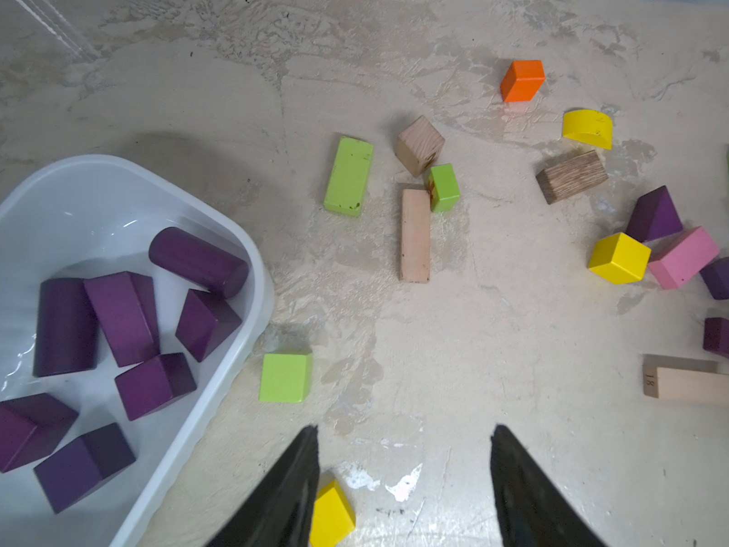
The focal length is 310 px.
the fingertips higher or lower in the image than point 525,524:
Higher.
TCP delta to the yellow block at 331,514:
5 cm to the left, then 15 cm down, then 5 cm forward.
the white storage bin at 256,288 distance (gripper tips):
14 cm.
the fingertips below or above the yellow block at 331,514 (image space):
Above.
